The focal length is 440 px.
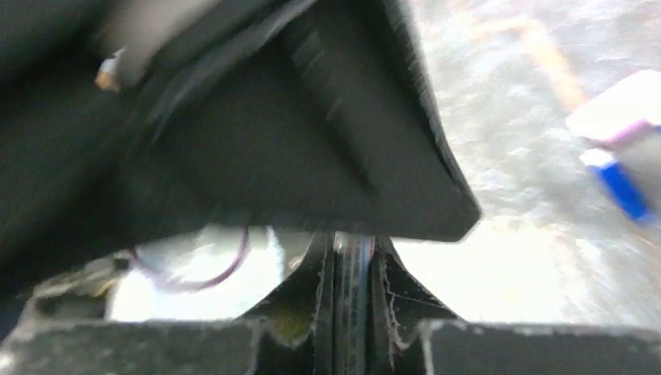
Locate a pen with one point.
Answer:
[351, 287]

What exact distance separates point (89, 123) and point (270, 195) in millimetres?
37

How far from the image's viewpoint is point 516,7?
0.893 feet

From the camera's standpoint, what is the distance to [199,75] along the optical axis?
8.5cm

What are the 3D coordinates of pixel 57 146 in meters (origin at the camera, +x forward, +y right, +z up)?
(0.071, -0.043, 0.006)

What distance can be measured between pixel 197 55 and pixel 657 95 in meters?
0.223

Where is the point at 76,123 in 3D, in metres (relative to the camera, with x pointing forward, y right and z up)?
(0.073, -0.041, 0.010)

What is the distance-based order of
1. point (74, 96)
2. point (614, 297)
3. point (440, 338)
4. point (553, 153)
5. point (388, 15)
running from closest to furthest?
point (440, 338), point (74, 96), point (388, 15), point (614, 297), point (553, 153)

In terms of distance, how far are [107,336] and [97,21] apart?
0.177 ft

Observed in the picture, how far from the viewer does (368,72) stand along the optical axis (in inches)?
4.08

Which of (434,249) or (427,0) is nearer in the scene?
(434,249)

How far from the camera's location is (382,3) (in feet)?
0.307

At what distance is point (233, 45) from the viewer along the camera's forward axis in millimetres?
87

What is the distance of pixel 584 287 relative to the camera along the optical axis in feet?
0.701

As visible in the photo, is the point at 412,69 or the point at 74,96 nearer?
the point at 74,96

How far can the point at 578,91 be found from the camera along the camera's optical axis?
23.4 cm

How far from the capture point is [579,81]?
234 millimetres

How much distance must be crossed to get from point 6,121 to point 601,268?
0.780 ft
